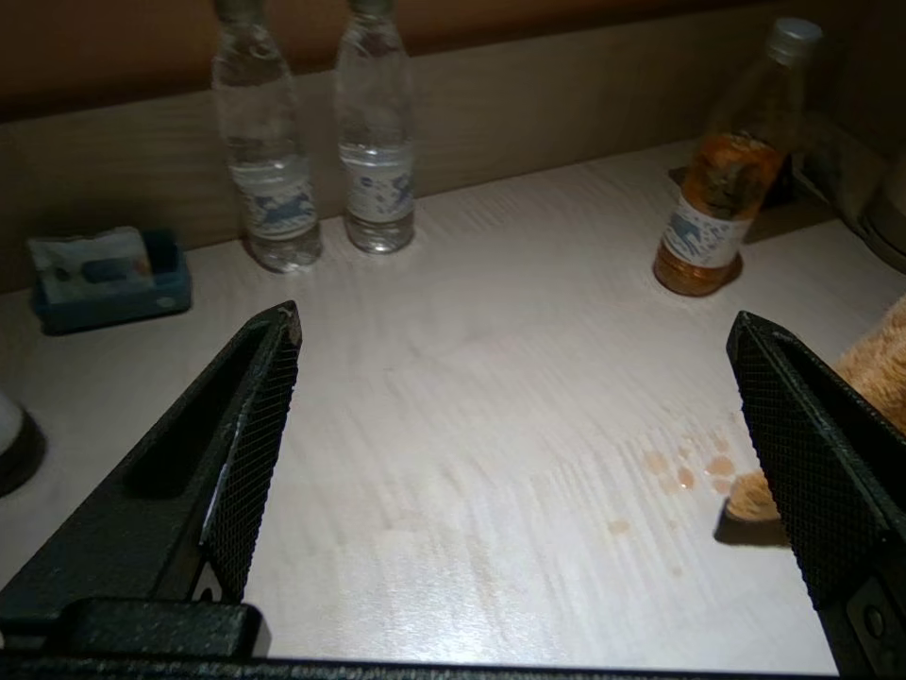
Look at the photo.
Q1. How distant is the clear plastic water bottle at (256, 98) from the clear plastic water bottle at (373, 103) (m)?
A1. 0.088 meters

